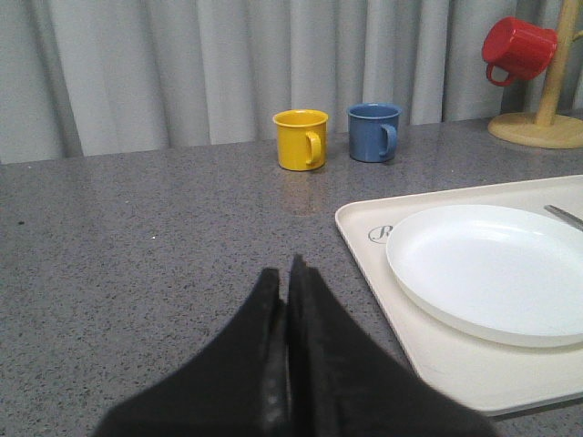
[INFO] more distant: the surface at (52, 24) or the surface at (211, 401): surface at (52, 24)
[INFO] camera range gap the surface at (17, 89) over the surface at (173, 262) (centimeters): 22
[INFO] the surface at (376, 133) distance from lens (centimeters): 61
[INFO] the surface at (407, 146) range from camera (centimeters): 69
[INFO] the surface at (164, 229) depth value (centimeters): 48
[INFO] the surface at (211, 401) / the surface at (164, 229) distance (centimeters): 44
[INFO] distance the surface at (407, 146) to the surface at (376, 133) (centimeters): 10
